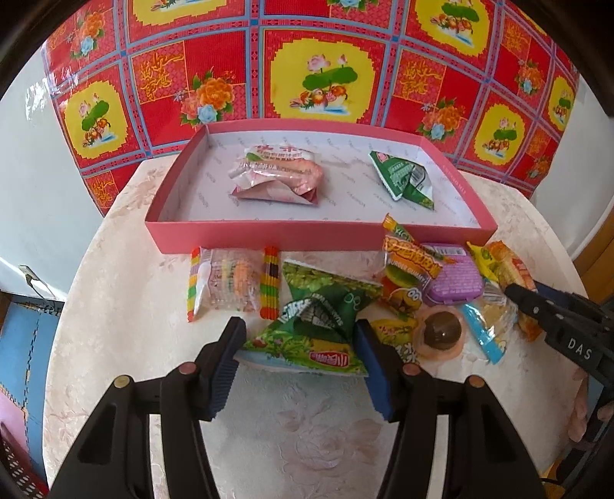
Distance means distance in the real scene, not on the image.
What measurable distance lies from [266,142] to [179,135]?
0.360 feet

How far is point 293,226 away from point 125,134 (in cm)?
26.5

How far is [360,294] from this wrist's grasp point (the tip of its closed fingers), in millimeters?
43

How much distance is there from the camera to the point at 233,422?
93 mm

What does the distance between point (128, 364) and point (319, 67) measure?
0.991 feet

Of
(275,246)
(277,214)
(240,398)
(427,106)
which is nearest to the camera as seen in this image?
(240,398)

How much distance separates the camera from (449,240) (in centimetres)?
15.3

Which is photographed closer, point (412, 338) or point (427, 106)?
point (412, 338)

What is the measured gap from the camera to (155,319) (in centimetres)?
12.2

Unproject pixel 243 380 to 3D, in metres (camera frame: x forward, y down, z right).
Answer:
(0.107, 0.061, -0.028)

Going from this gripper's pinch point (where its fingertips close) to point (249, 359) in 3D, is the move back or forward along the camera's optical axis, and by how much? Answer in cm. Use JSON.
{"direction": "back", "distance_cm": 3.7}

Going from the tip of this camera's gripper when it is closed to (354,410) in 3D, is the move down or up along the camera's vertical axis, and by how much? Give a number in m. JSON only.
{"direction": "down", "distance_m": 0.041}

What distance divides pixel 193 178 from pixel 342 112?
18.0cm

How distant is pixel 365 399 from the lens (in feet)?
0.339

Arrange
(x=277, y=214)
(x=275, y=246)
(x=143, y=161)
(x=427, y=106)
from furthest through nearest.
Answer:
(x=143, y=161), (x=427, y=106), (x=277, y=214), (x=275, y=246)

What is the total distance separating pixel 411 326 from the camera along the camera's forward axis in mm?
122

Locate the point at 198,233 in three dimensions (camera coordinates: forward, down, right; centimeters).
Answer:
(13.6, -1.7, -6.1)

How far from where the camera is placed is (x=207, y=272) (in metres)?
0.123

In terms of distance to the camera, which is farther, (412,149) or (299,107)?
(412,149)

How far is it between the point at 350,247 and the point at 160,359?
140 millimetres

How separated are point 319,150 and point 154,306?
0.225 metres

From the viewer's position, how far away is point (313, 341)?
9.3cm

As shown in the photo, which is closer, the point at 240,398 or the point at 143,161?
the point at 240,398

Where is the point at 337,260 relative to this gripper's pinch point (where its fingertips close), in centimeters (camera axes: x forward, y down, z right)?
(2.6, -3.6, 2.7)

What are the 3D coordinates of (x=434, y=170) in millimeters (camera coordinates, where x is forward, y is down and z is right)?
(232, -110, 166)

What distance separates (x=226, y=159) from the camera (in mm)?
225

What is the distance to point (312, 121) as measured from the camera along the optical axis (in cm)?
23.4
